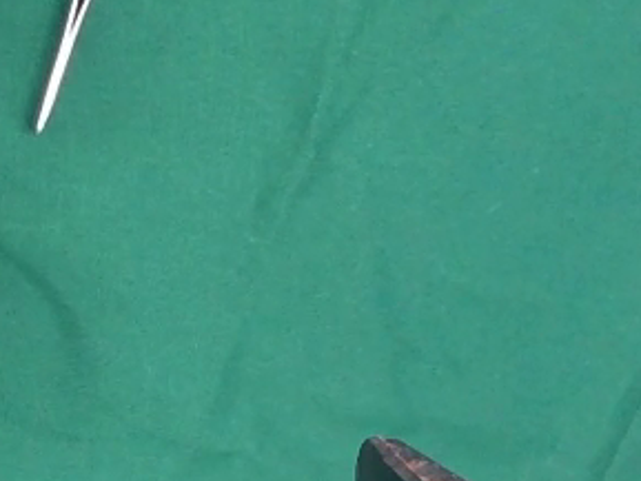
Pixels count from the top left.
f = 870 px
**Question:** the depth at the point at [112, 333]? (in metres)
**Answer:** 0.277

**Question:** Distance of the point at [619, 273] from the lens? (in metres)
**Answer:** 0.361

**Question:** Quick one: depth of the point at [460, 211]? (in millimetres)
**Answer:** 324

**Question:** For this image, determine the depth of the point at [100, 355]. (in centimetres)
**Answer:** 27.6

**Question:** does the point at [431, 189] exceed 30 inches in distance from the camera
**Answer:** No

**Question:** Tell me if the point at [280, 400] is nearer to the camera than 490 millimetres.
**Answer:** Yes

